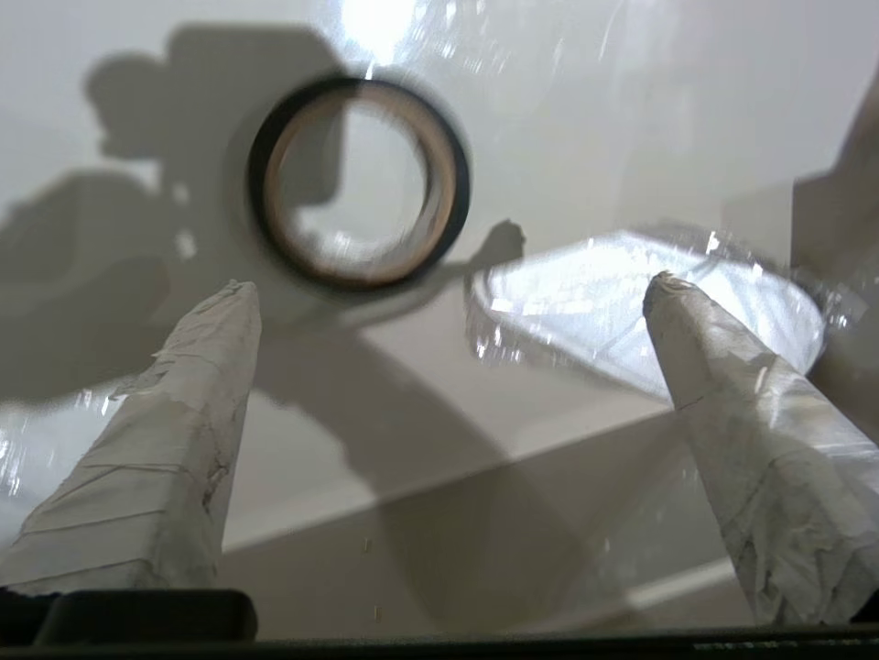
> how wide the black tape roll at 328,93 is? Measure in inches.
Around 5.1 in, I'd say.
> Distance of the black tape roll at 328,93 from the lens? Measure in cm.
I'd estimate 33.1 cm.
